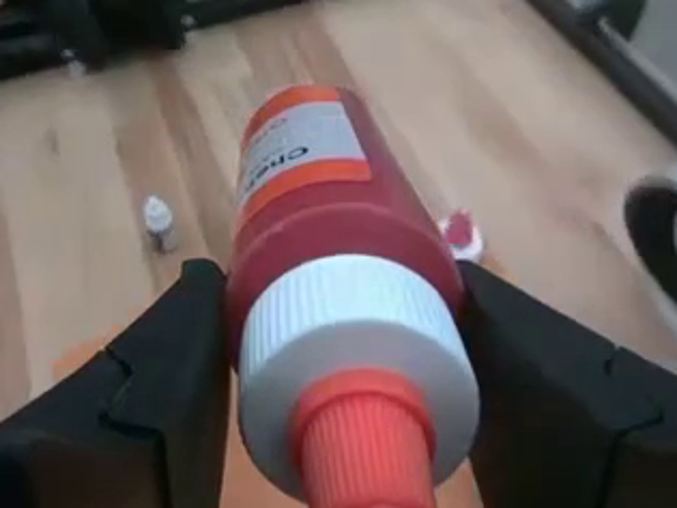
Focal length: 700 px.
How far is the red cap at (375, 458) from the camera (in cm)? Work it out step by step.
True size ≈ 1.4 cm
Edge pixels: (296, 463), (429, 456)
Apparent size = sqrt((429 - 296)^2 + (463 - 456)^2) = 133 px
Depth = focal length * true size / apparent size = 700 * 1.4 / 133 = 7.4 cm
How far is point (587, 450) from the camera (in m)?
0.063
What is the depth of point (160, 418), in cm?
6.1
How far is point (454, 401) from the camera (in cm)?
7.9
